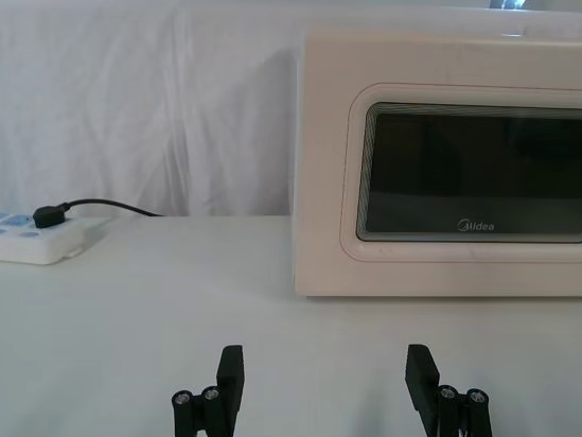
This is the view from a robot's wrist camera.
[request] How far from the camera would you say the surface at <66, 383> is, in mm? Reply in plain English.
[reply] From where the picture was taken, the surface at <66, 383> is about 318 mm away.
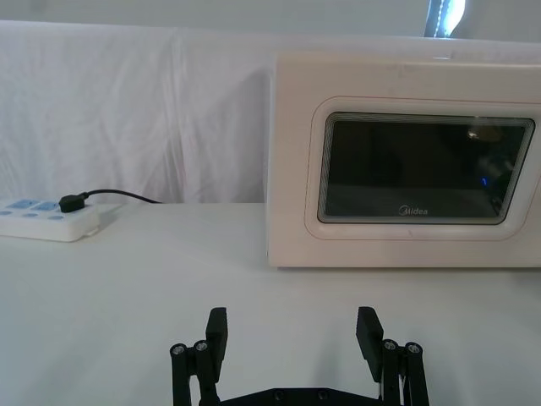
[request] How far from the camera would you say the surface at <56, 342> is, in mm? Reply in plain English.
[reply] From where the picture was taken, the surface at <56, 342> is about 304 mm away.
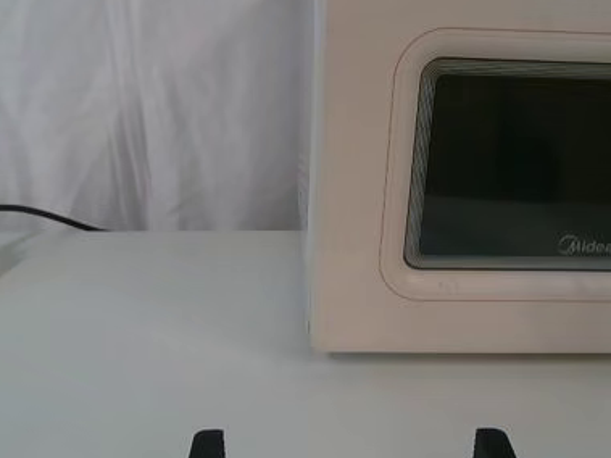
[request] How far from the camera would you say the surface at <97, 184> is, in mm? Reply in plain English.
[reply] From where the picture was taken, the surface at <97, 184> is about 674 mm away.
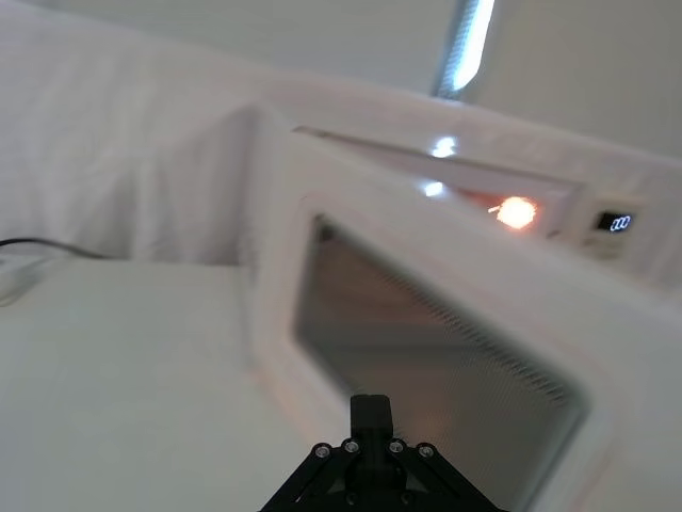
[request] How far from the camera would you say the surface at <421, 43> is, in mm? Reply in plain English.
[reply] From where the picture was taken, the surface at <421, 43> is about 918 mm away.
